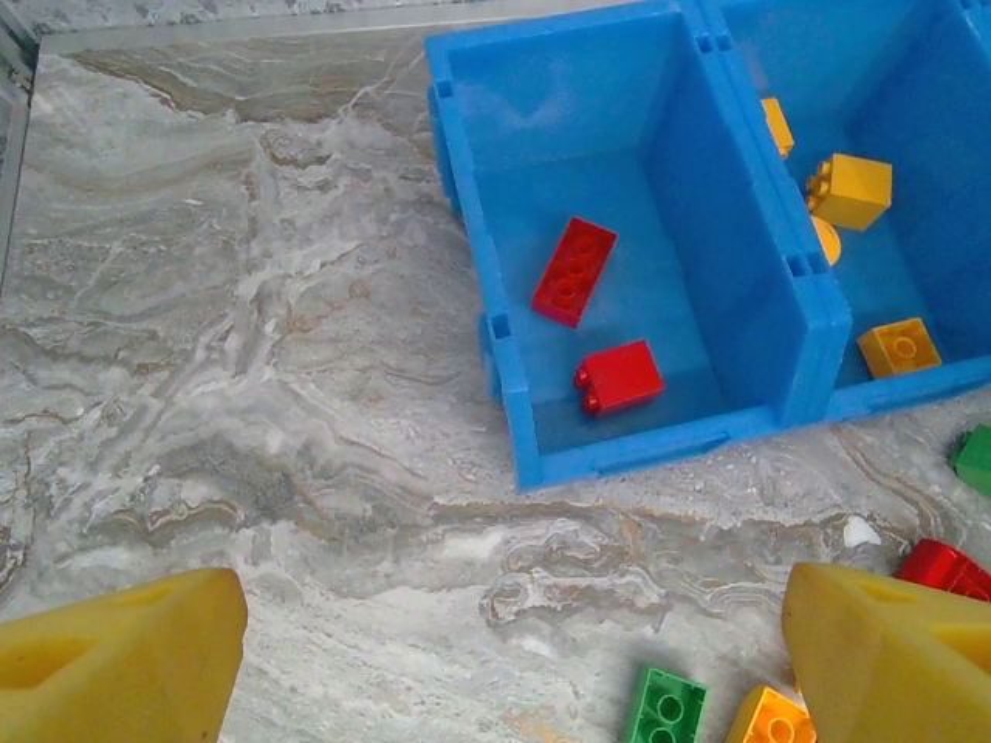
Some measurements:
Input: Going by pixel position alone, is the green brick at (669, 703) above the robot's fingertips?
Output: No.
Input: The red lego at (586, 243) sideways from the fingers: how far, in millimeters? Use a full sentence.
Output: To line the gripper up with the red lego at (586, 243), it needs to move 48 mm right.
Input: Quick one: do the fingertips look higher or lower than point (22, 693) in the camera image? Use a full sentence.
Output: In the camera image, the fingertips appear higher than point (22, 693).
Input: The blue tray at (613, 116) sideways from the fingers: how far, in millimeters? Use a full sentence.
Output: To line the gripper up with the blue tray at (613, 116), it needs to move 67 mm right.
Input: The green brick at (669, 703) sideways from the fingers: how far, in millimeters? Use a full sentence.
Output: To line the gripper up with the green brick at (669, 703), it needs to move 84 mm right.
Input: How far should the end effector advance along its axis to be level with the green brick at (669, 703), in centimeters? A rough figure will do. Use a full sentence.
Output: The fingertips would draw level with the green brick at (669, 703) after a forward move of 14 cm.
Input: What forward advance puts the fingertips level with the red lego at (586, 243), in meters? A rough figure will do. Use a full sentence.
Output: Projected onto the approach axis, the distance from the fingertips to the red lego at (586, 243) comes to 0.32 m.
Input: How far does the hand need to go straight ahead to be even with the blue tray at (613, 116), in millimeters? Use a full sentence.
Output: The forward distance from the fingertips along the approach axis to the blue tray at (613, 116) is 360 mm.
